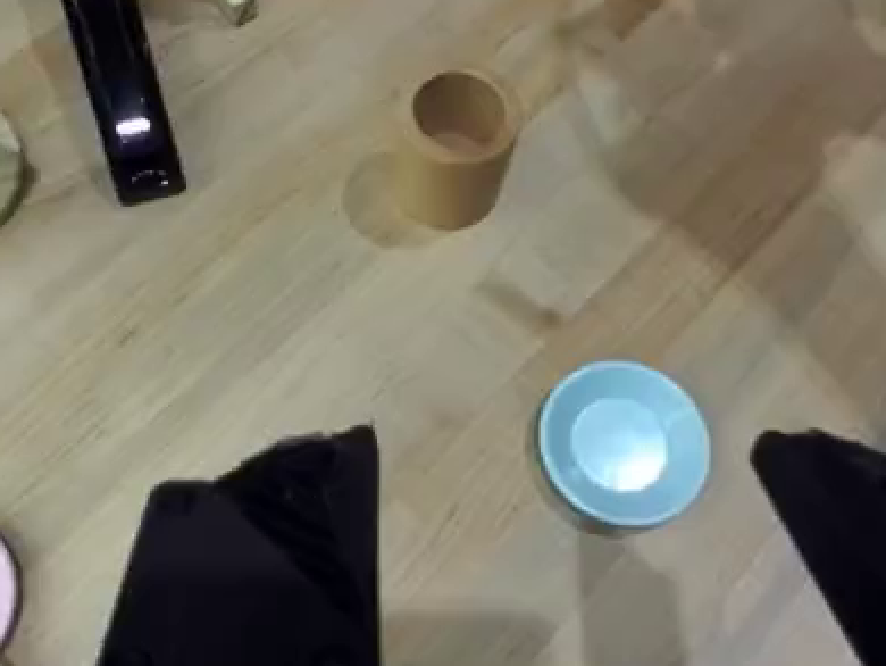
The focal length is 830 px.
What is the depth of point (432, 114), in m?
0.409
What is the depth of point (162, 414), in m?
0.384
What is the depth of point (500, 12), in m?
0.481
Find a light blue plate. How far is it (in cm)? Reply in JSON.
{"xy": [621, 423], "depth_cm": 39.1}
